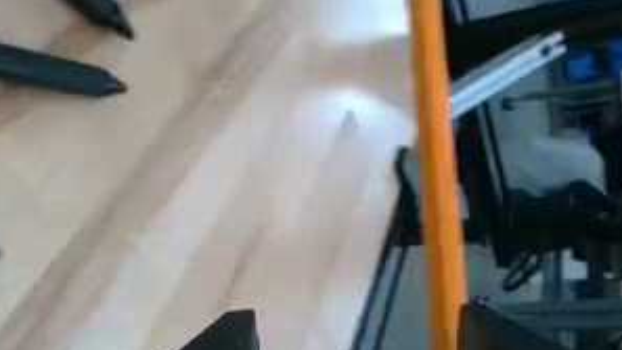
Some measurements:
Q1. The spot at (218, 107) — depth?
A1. Depth: 11.1 in.

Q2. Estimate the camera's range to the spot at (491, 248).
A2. Approximately 31.2 in.

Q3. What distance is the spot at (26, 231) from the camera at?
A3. Depth: 7.2 in.

